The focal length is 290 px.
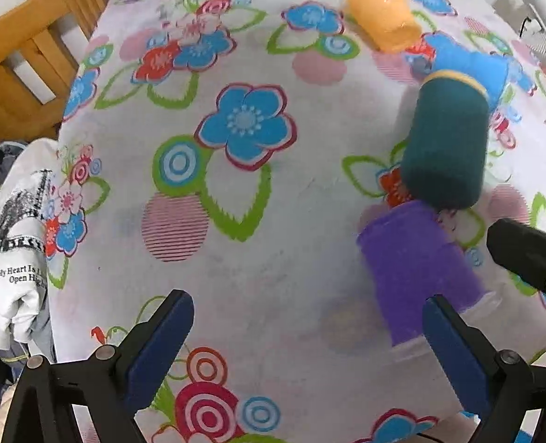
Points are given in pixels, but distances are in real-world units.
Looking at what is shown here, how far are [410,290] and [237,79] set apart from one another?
23.6cm

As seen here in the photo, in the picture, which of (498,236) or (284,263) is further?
(284,263)

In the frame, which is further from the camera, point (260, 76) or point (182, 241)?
point (260, 76)

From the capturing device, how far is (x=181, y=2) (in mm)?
316

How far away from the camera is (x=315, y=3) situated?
0.292 meters

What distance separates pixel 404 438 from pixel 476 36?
1.609ft

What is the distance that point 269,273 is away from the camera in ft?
0.647

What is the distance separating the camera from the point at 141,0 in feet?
1.096

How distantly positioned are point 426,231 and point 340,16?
0.966 ft

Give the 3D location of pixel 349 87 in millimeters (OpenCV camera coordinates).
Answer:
(70, -126, 242)

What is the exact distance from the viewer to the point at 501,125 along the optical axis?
22.2 cm

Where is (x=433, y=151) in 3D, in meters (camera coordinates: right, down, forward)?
(0.105, -0.047, 0.163)

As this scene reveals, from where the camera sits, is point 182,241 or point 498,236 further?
point 182,241

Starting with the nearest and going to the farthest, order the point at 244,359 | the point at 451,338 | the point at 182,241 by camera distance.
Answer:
the point at 451,338
the point at 244,359
the point at 182,241

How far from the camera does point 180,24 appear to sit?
294 mm

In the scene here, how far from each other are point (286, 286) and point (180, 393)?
0.373 feet

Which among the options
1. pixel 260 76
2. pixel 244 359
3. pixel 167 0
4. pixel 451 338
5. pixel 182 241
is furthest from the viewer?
pixel 167 0

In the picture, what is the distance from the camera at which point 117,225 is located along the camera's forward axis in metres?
0.216

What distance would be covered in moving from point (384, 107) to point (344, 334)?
7.79 inches

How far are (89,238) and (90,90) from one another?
19.1cm

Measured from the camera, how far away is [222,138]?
0.761 ft

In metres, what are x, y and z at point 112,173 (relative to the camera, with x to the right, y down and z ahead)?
(-0.149, -0.042, 0.231)

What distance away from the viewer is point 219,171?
0.223 meters
